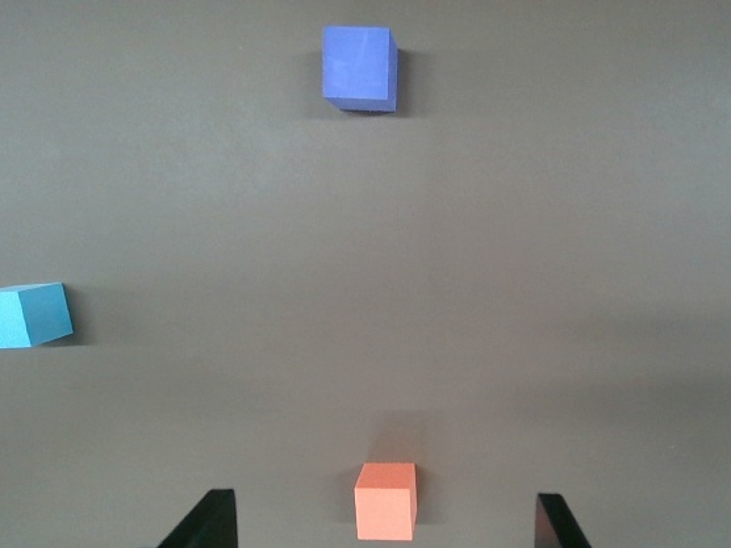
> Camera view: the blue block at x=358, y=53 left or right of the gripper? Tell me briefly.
Left!
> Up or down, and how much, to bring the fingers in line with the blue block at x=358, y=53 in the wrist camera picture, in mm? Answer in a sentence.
Offset is 260 millimeters up.
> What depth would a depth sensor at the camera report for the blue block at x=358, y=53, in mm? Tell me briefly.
450 millimeters or so.
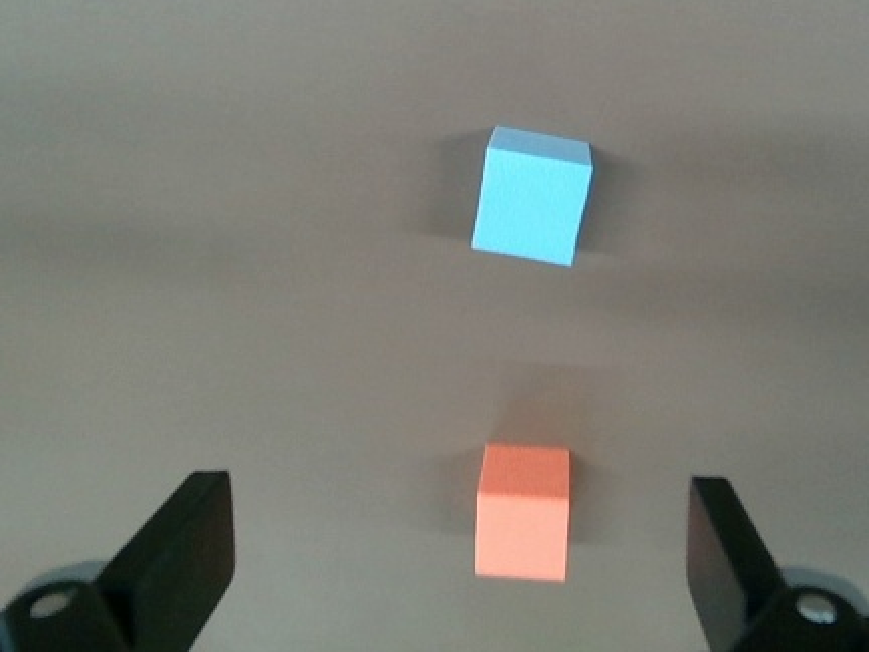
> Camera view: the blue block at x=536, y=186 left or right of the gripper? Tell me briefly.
Right!
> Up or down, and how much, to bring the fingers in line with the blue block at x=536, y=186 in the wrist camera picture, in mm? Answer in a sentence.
Offset is 42 millimeters up.
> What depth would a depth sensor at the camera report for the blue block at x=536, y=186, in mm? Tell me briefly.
433 millimeters or so.
